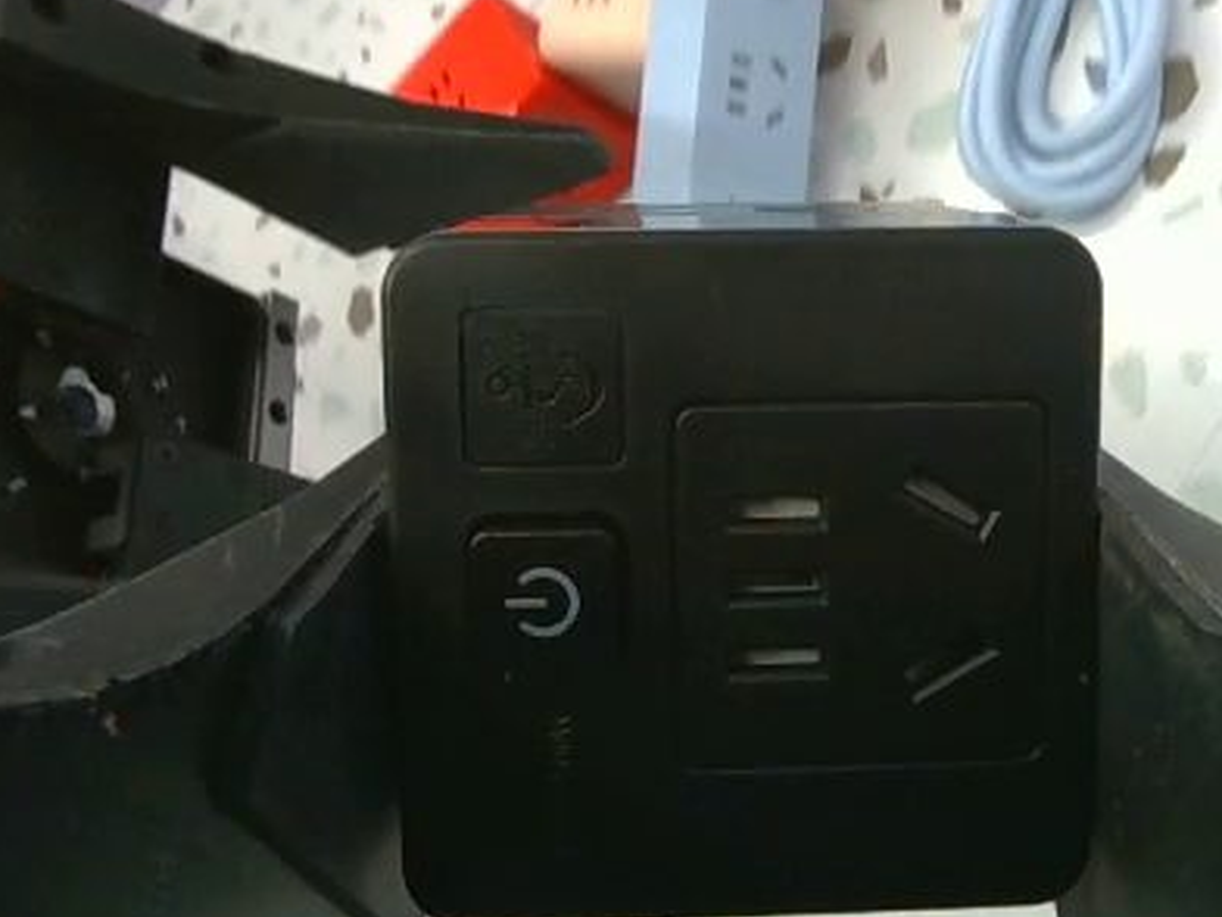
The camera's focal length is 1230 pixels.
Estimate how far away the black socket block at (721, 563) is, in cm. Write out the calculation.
Actual size ≈ 5.9 cm
Edge pixels: (393, 568), (1094, 559)
Size in the image = √((1094 - 393)² + (568 - 559)²) = 701 px
Distance from the camera = focal length × actual size / size in the image = 1230 × 5.9 / 701 = 10.4 cm
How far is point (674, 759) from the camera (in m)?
0.102
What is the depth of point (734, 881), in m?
0.103
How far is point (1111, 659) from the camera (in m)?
0.102
